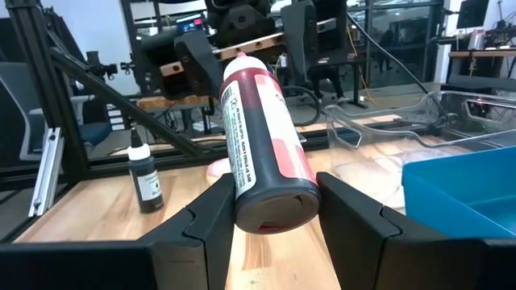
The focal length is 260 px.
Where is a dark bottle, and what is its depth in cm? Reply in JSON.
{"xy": [142, 169], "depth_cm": 34.6}
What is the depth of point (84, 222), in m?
0.357
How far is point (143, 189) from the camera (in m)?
0.353
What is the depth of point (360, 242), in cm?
7.0
